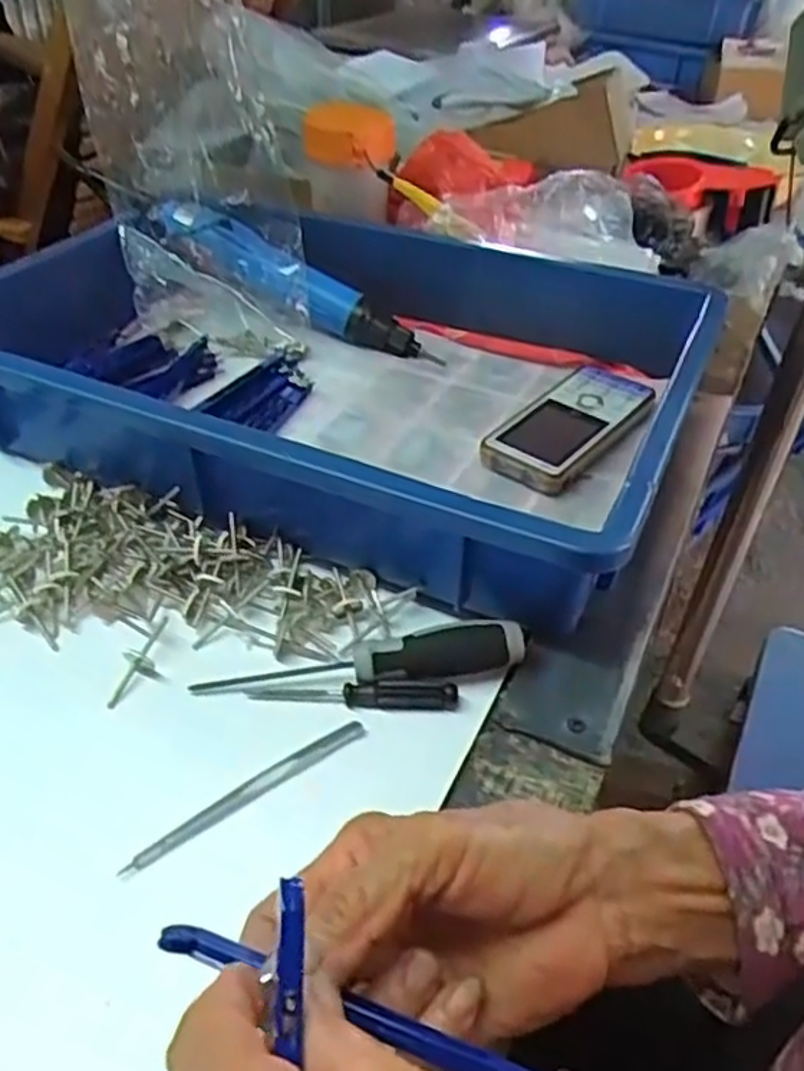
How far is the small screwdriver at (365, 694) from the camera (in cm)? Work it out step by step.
Opposite edges: (247, 695), (459, 695)
True span parallel to the image plane: about 9.4 cm
Span in pixels = 459 - 247 = 212 px
Focal length: about 830 px
Distance = focal length * true span / span in pixels = 830 * 9.4 / 212 = 36.8 cm
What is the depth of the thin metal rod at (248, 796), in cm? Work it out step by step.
Opposite edges: (119, 871), (361, 723)
True span parallel to the image plane: about 11.4 cm
Span in pixels = sqrt((361 - 119)^2 + (871 - 723)^2) = 284 px
Distance = focal length * true span / span in pixels = 830 * 11.4 / 284 = 33.3 cm
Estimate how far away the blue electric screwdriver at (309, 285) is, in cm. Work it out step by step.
Opposite edges: (156, 211), (444, 365)
True span parallel to the image plane: about 23.8 cm
Span in pixels = sqrt((444 - 156)^2 + (365 - 211)^2) = 327 px
Distance = focal length * true span / span in pixels = 830 * 23.8 / 327 = 60.4 cm
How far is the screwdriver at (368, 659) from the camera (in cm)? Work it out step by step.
Opposite edges: (189, 688), (525, 642)
True span parallel to the image plane: about 15.3 cm
Span in pixels = sqrt((525 - 189)^2 + (688 - 642)^2) = 339 px
Distance = focal length * true span / span in pixels = 830 * 15.3 / 339 = 37.5 cm
